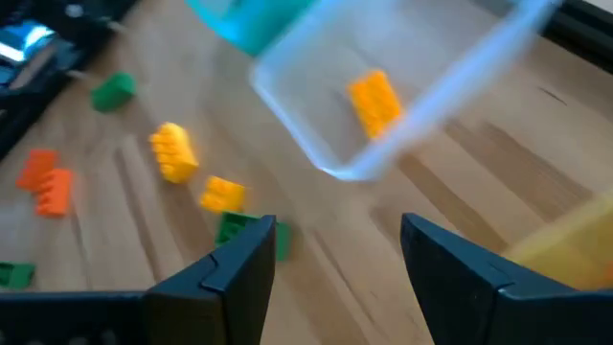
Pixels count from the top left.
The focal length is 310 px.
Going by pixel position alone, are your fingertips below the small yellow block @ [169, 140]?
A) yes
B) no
A

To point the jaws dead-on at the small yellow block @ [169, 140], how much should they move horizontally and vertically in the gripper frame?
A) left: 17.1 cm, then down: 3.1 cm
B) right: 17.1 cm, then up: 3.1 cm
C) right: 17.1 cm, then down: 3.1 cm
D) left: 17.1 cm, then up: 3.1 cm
A

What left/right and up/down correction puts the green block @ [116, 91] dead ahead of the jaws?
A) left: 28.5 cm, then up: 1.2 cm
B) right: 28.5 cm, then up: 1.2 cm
A

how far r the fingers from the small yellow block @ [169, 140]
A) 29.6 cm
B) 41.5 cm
A

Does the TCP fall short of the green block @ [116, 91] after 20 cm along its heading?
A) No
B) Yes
B

